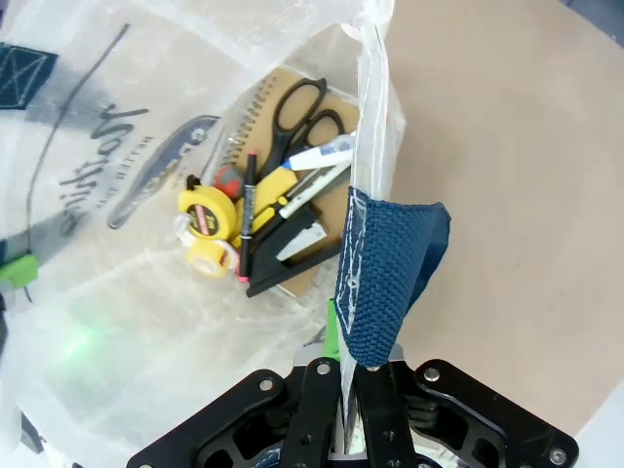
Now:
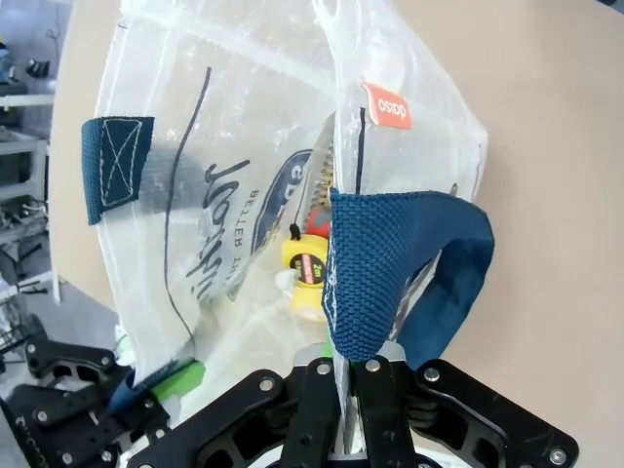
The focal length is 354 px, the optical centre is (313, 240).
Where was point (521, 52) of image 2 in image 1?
[446, 25]
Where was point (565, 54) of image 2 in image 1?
[494, 33]
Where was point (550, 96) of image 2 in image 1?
[470, 70]
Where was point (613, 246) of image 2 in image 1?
[524, 225]
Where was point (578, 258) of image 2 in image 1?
[485, 233]
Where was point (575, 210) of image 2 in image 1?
[485, 184]
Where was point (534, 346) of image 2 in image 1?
[435, 317]
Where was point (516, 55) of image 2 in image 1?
[440, 27]
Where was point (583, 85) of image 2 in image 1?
[508, 64]
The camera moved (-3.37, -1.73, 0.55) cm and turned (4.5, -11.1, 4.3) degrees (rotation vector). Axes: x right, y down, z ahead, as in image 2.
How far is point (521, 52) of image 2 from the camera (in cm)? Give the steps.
Same point in image 1: (446, 25)
Lens distortion: too large to triangulate
Depth by eye ~ 27.3 cm
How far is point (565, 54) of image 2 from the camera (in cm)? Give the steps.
Same point in image 1: (494, 33)
Lens distortion: too large to triangulate
Depth by eye ~ 25.5 cm
